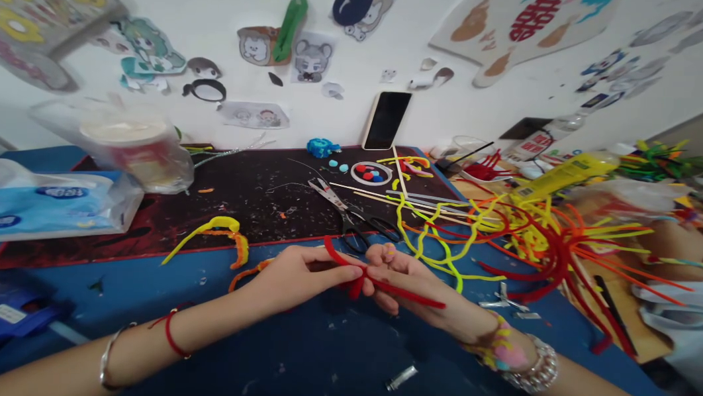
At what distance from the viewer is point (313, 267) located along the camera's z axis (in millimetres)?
237

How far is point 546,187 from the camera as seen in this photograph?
606 millimetres

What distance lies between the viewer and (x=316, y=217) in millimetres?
346

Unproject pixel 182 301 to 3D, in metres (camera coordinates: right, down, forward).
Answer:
(-0.188, 0.155, 0.206)

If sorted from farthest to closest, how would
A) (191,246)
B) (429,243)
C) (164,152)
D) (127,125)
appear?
(429,243), (191,246), (164,152), (127,125)

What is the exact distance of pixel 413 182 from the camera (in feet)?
1.59

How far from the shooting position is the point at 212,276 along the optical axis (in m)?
0.24

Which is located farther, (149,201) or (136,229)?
(149,201)

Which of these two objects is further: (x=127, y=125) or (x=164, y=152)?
(x=164, y=152)

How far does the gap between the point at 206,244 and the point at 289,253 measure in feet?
0.49

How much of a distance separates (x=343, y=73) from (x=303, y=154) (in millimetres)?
214

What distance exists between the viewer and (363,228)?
1.171ft

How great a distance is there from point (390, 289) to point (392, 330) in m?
0.10

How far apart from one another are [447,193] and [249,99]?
0.47 metres

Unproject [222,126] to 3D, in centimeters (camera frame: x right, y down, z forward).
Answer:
(-27.1, -20.2, 39.1)

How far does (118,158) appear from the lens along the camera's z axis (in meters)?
0.20

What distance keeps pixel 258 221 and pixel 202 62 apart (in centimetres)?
34.4

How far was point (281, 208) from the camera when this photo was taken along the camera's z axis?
1.099 feet

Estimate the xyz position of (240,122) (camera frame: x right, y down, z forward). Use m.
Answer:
(-0.230, -0.210, 0.394)

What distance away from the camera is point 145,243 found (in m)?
0.23

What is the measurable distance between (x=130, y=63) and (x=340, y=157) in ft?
1.34

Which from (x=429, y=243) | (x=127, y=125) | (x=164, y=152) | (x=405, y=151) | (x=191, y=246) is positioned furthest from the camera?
(x=405, y=151)

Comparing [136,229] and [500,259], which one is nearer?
[136,229]
